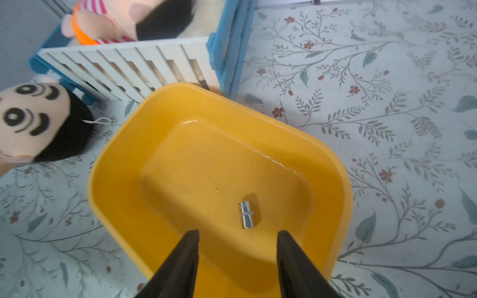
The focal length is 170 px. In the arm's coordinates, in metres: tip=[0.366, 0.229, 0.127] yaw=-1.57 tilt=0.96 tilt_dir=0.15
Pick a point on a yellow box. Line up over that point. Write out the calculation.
Yellow box: at (197, 154)
Spot straight below the gripper: (256, 240)
Error right in the image: about -0.078 m
Error up in the image: about 0.101 m
Image right, in the arm's axes = (cos(yaw), sin(yaw)) = (cos(-1.57), sin(-1.57)) = (0.001, -1.000)
Image up, in the arm's axes = (-sin(yaw), cos(yaw)) = (1.000, 0.001)
Move = error right * image right + error up * image up = -0.078 * (0.001, -1.000) + 0.101 * (1.000, 0.001) = (0.101, 0.078) m
New position = tip + move = (0.366, 0.229) + (0.101, 0.078) = (0.467, 0.307) m
Distance to move = sqrt(0.101^2 + 0.078^2) = 0.128 m
Lined up before moving (within 0.02 m)? 0.128 >= 0.02, so no
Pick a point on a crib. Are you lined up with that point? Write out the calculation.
Crib: at (115, 71)
Spot straight below the gripper: (256, 240)
Error right in the image: about -0.191 m
Error up in the image: about 0.205 m
Image right, in the arm's axes = (cos(yaw), sin(yaw)) = (cos(-1.57), sin(-1.57)) = (0.001, -1.000)
Image up, in the arm's axes = (-sin(yaw), cos(yaw)) = (1.000, 0.001)
Move = error right * image right + error up * image up = -0.191 * (0.001, -1.000) + 0.205 * (1.000, 0.001) = (0.205, 0.191) m
New position = tip + move = (0.366, 0.229) + (0.205, 0.191) = (0.571, 0.420) m
Distance to move = sqrt(0.205^2 + 0.191^2) = 0.280 m
Lined up (within 0.02 m)? 0.280 >= 0.02, so no
